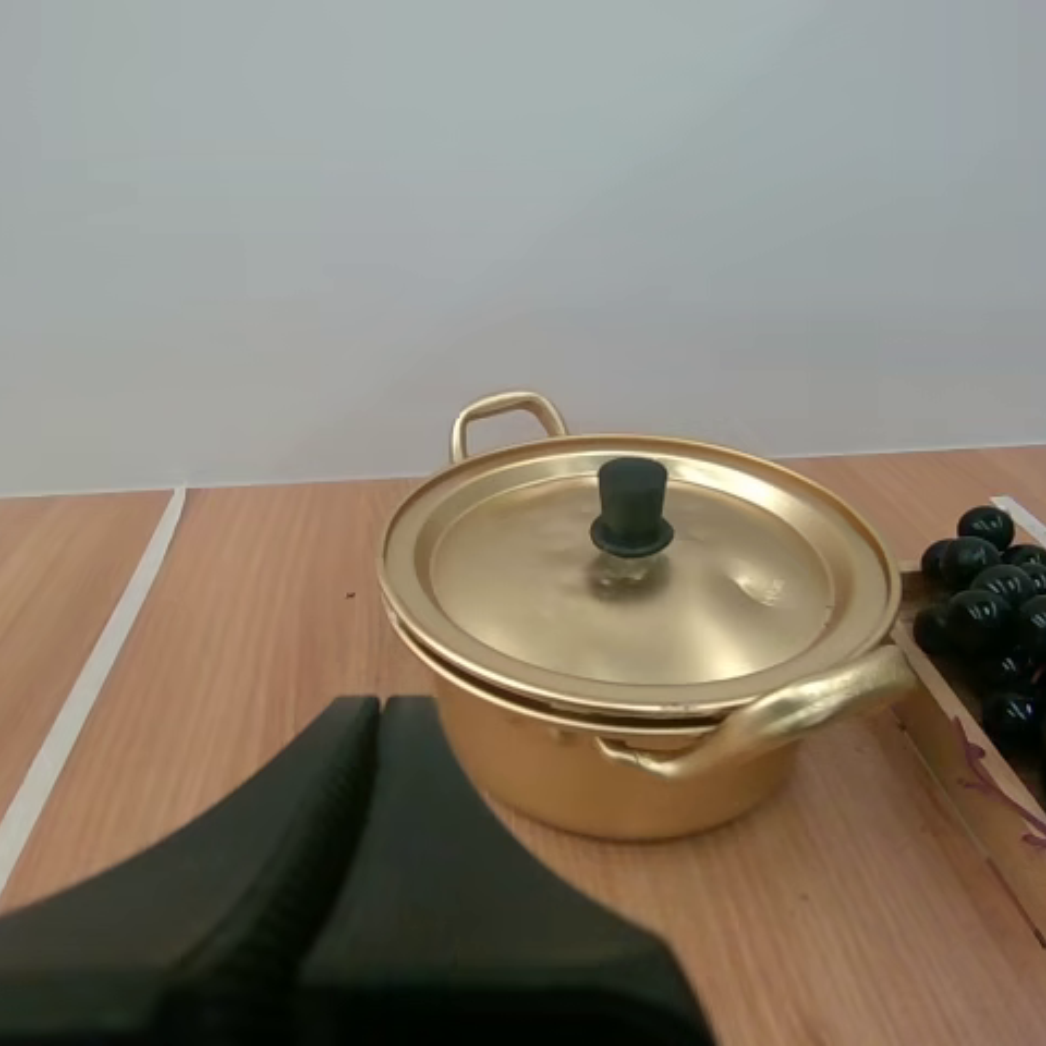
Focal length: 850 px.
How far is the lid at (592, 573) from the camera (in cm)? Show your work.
Physical size ≈ 16.8 cm
Edges: (379, 562), (899, 591)
Size in pixels = sqrt((899 - 379)^2 + (591 - 562)^2) = 521 px
Distance = focal length * physical size / size in pixels = 850 * 16.8 / 521 = 27.4 cm
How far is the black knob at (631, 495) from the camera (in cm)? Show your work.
Physical size ≈ 3.2 cm
Edges: (631, 458), (631, 556)
Size in pixels = 556 - 458 = 98 px
Distance = focal length * physical size / size in pixels = 850 * 3.2 / 98 = 27.8 cm
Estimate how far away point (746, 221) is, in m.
0.429
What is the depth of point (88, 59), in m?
0.378
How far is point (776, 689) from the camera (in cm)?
20.7
